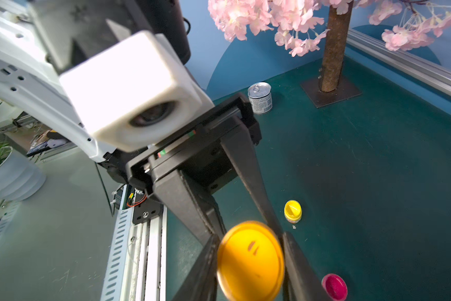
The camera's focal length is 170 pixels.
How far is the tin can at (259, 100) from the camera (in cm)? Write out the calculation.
Physical span ≈ 9.9 cm
Edge pixels: (258, 82), (261, 114)
Apparent span = √((261 - 258)² + (114 - 82)²) = 32 px
Depth = focal length · physical span / apparent span = 170 · 9.9 / 32 = 52.6 cm
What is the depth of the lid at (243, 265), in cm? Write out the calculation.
Physical span ≈ 2.8 cm
Edge pixels: (217, 265), (284, 265)
Apparent span = 284 - 217 = 67 px
Depth = focal length · physical span / apparent span = 170 · 2.8 / 67 = 7.1 cm
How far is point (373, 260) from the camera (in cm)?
29.1
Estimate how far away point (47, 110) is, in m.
0.29
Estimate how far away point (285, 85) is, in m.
0.64
